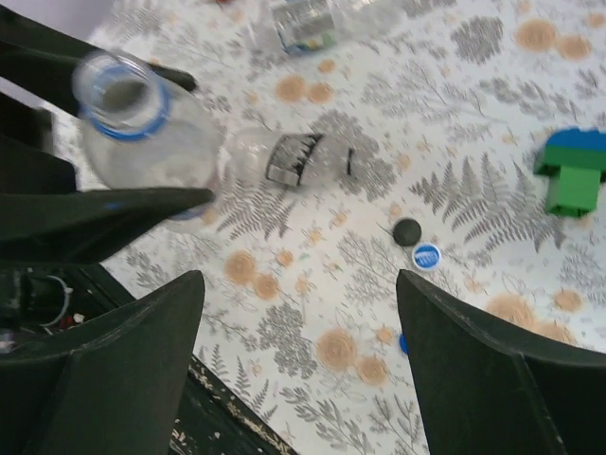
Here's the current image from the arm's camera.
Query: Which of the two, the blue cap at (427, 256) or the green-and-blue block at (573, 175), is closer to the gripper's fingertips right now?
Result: blue cap
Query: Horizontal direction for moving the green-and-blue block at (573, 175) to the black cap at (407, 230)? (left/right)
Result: left
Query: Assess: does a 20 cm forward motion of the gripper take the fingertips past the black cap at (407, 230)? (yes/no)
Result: Yes.
